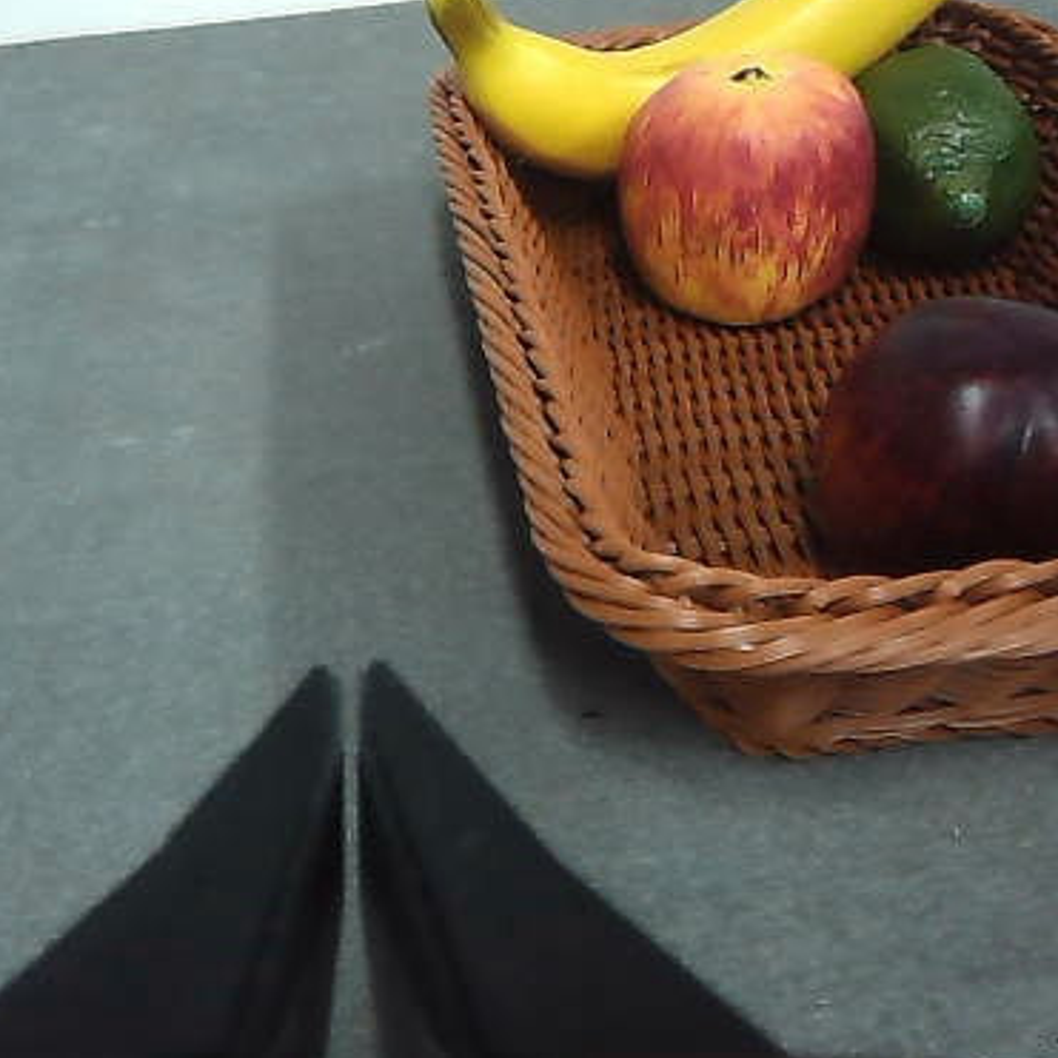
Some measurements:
Quick question, how long is the green fruit in cm? Return JSON.
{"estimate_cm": 6.8}
In this picture, how far from the camera is the green fruit in cm? Return JSON.
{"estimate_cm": 35.8}
